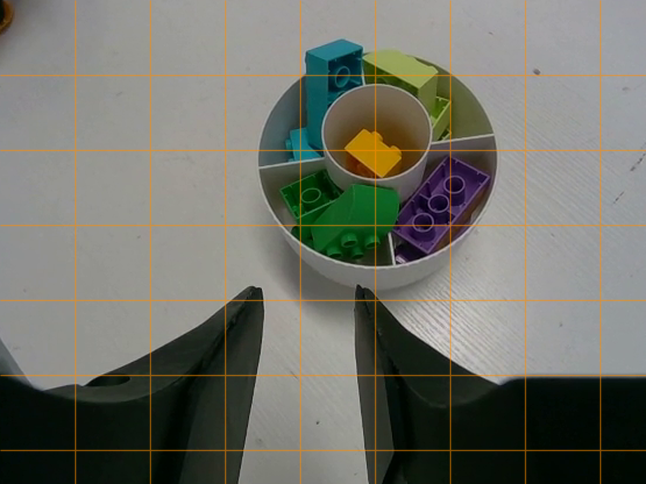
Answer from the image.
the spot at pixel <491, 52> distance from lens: 402mm.
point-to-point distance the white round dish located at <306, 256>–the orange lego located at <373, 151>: 76mm.
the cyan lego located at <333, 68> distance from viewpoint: 282mm.
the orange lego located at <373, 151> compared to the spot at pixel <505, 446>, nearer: The spot at pixel <505, 446>.
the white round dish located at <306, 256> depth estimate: 282mm.
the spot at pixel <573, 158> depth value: 366mm.
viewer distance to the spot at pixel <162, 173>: 395mm.
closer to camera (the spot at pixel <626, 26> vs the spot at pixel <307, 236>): The spot at pixel <307, 236>.
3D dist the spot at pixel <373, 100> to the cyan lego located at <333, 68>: 34mm.
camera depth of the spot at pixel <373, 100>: 272mm.
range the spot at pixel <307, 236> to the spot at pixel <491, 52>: 259mm.
